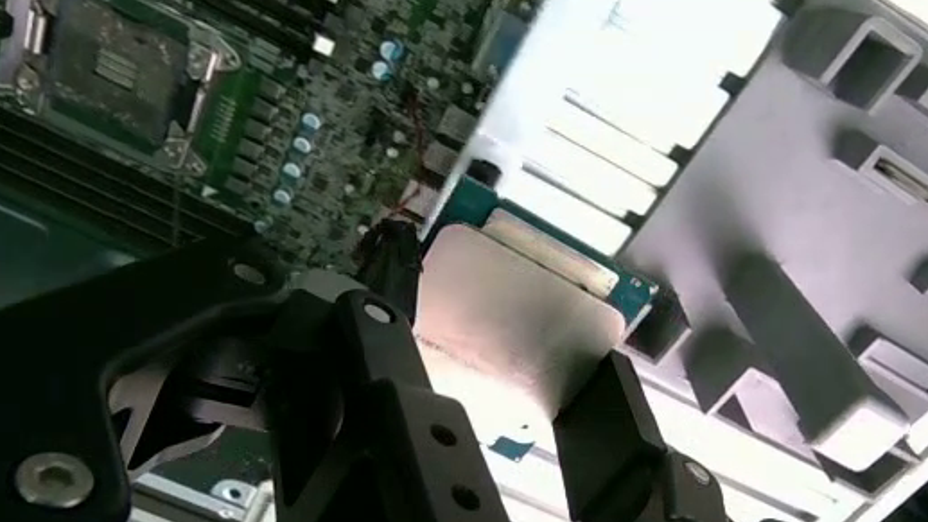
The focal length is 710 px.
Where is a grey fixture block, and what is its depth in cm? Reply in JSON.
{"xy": [851, 424], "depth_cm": 26.3}
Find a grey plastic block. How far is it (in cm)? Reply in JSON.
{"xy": [858, 56], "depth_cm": 30.7}
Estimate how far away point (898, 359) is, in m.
0.393
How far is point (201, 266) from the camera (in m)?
0.103
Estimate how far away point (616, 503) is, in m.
0.130
